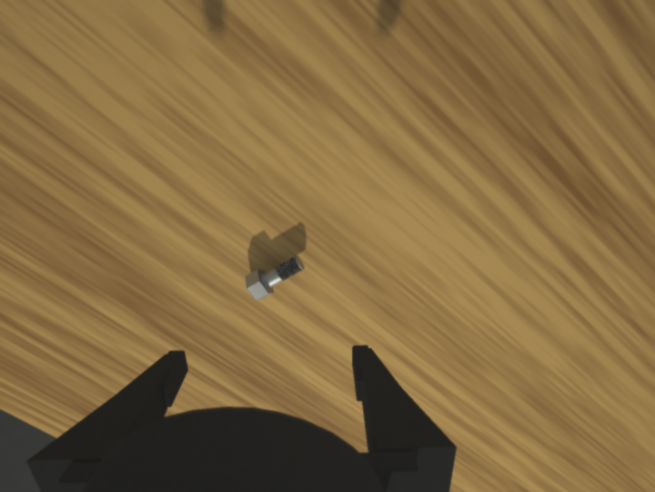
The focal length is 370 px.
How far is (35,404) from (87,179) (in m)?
0.17

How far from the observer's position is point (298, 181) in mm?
207

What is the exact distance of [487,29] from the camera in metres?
0.18

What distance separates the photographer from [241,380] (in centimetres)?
25.5

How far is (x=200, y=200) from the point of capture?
210mm

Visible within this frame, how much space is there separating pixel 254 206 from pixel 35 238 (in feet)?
0.43

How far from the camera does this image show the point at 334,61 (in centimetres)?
18.6

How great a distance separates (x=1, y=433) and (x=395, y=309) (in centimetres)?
187.1

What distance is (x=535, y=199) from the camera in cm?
21.2

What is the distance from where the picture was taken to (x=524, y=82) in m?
0.19

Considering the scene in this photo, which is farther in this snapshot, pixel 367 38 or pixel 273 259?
pixel 273 259

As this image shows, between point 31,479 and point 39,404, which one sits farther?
point 31,479

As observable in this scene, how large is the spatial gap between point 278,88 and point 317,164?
0.04 metres

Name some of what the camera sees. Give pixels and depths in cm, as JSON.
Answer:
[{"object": "bolt", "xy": [271, 277], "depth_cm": 21.4}]

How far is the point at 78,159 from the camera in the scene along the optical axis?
7.91 inches

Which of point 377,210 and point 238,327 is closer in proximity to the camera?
point 377,210

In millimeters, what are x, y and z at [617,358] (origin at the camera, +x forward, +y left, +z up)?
(253, -198, -77)

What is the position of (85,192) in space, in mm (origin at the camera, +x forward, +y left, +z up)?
(207, 136, 30)
